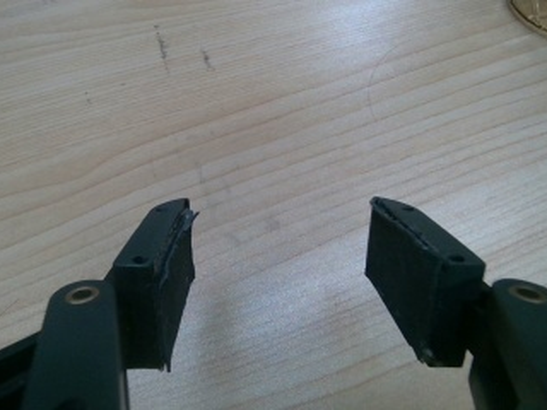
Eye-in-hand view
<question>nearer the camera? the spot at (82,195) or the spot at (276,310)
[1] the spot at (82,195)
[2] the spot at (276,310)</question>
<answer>2</answer>
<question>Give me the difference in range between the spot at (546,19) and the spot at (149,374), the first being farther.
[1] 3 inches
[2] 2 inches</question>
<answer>1</answer>
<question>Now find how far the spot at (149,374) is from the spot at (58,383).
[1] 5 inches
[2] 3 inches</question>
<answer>2</answer>
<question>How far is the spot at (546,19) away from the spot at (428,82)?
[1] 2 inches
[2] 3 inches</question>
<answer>2</answer>
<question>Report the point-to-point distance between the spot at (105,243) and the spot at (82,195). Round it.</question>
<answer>1 inch</answer>
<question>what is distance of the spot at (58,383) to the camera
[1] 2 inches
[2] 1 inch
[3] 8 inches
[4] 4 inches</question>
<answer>1</answer>
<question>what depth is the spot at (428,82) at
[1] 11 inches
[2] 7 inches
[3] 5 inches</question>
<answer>2</answer>
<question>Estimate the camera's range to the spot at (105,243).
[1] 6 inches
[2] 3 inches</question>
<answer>1</answer>
